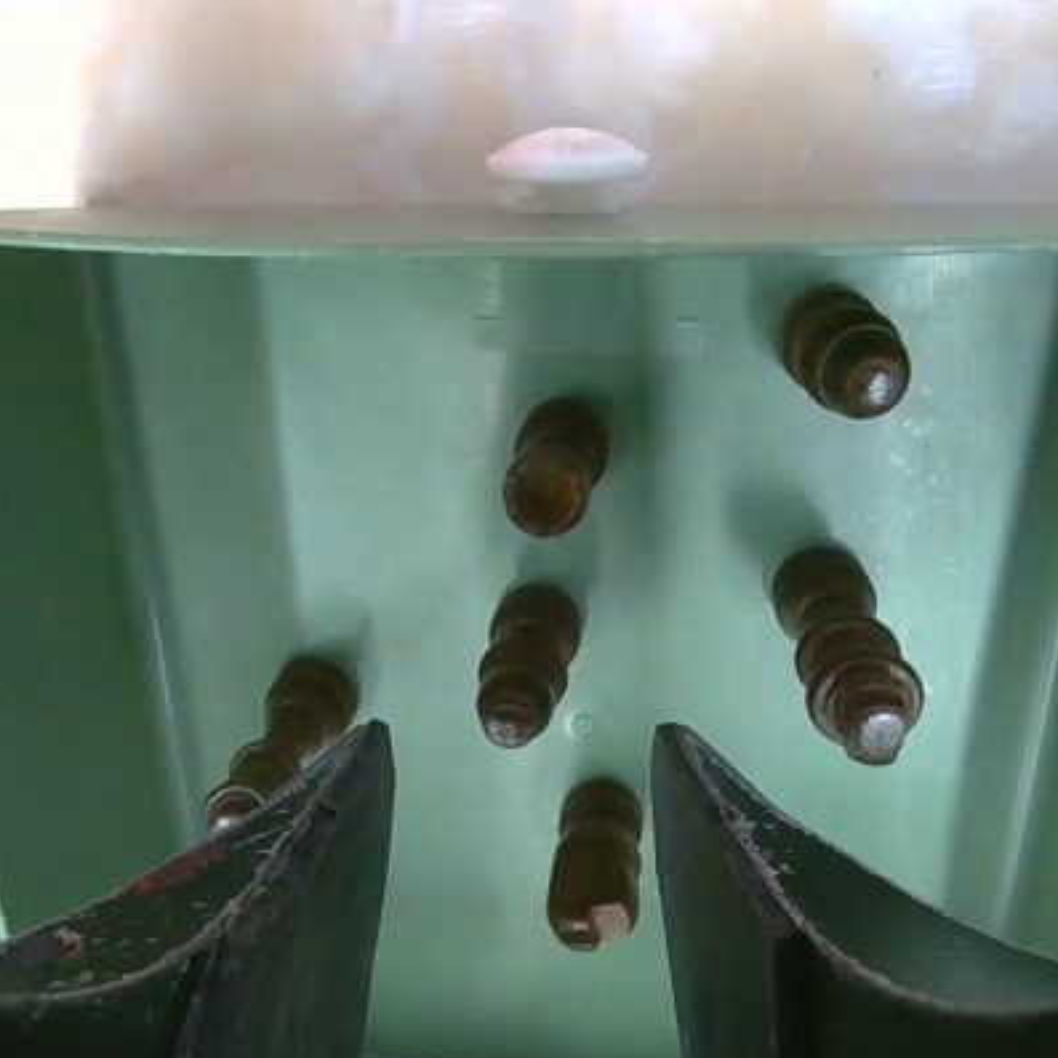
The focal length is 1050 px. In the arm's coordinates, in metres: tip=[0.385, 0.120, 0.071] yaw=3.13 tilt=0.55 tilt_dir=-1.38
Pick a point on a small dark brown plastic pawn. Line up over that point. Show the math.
Small dark brown plastic pawn: pixel (534, 630)
Where the gripper would land: (536, 701)
Offset right in the picture: about -0.003 m
Offset up in the picture: about 0.004 m
Picture right, in the arm's axes = (cos(yaw), sin(yaw)) = (cos(3.13), sin(3.13)) = (-1.000, 0.012)
Picture up, in the arm's axes = (-sin(yaw), cos(yaw)) = (-0.012, -1.000)
Move = offset right * picture right + offset up * picture up = -0.003 * (-1.000, 0.012) + 0.004 * (-0.012, -1.000) = (0.003, -0.004) m
Target = tip + move = (0.385, 0.120) + (0.003, -0.004) = (0.388, 0.116) m
Length of the move = sqrt(0.003^2 + (-0.004)^2) = 0.005 m
Lined up before the move (within 0.02 m)? 0.005 < 0.02, so yes
